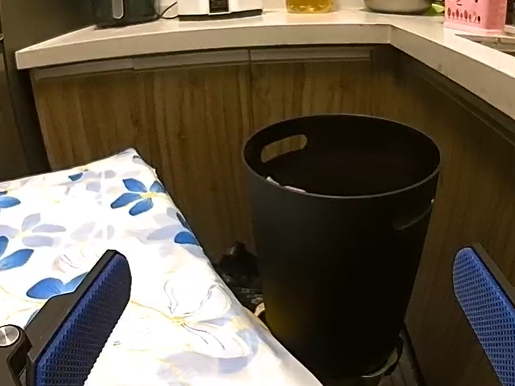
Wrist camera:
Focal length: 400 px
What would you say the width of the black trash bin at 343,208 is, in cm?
18.3 cm
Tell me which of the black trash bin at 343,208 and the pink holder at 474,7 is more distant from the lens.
the pink holder
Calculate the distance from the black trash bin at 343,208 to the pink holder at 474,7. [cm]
70.3 cm
